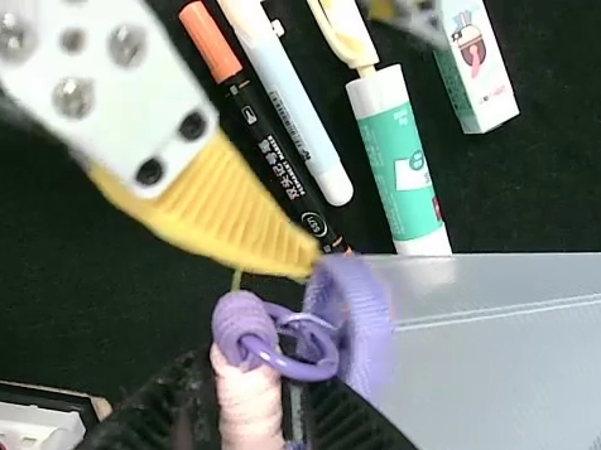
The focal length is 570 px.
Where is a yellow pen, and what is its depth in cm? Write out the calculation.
Position in the image: (341, 30)
Endpoints: (326, 39), (363, 22)
Size in pixels = √((363 - 326)² + (39 - 22)²) = 41 px
True size ≈ 1.4 cm
Distance = focal length × true size / size in pixels = 570 × 1.4 / 41 = 19.5 cm
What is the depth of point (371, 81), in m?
0.20
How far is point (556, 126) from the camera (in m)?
0.23
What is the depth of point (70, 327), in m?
0.23
